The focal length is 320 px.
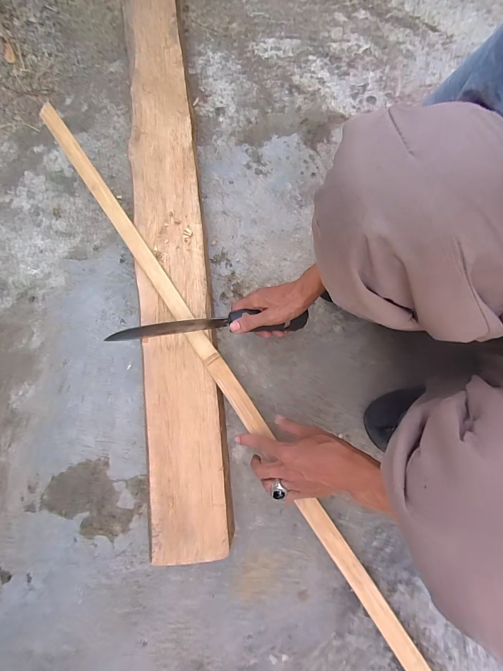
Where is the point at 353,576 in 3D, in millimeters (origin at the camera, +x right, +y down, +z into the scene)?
(142, 328, 479)

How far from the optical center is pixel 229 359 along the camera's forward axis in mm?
570

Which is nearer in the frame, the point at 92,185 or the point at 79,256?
the point at 92,185

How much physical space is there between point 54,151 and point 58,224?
156 millimetres

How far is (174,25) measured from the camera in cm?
56.6

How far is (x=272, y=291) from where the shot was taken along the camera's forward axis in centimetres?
48.0

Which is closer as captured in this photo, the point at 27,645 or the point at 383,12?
the point at 27,645

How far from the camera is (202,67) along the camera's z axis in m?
0.611

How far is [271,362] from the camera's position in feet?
1.866

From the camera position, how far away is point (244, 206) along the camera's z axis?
0.593 meters

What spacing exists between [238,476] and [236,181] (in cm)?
53.6

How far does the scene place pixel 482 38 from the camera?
0.597 m

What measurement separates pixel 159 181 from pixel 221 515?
0.553 meters

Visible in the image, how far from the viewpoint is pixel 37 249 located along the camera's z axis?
59.7cm

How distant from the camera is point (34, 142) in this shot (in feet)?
2.010

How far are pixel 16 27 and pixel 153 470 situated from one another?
953 millimetres

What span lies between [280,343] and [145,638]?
19.32 inches

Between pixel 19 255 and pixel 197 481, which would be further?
pixel 19 255

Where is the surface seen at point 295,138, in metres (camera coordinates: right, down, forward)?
(0.087, -0.398, 0.593)

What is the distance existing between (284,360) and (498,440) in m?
0.401

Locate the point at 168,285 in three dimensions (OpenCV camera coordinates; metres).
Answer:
(-0.139, -0.088, 0.527)
